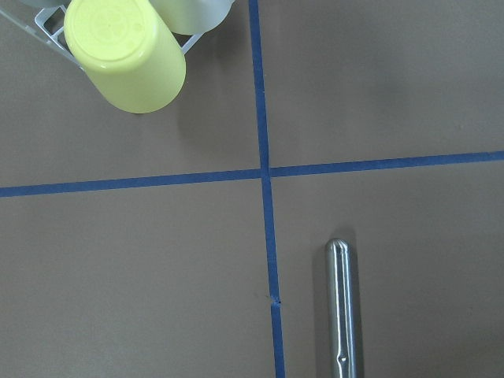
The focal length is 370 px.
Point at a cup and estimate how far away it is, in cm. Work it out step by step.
Position in the image: (128, 53)
Edge pixels: (86, 74), (163, 23)
Apparent size = √((163 − 86)² + (74 − 23)²) = 92 px
True size ≈ 6.0 cm
Depth = focal length × true size ÷ apparent size = 370 × 6.0 ÷ 92 = 24.1 cm
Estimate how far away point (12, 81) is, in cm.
37.9
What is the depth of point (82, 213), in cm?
38.2
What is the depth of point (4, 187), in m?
0.38
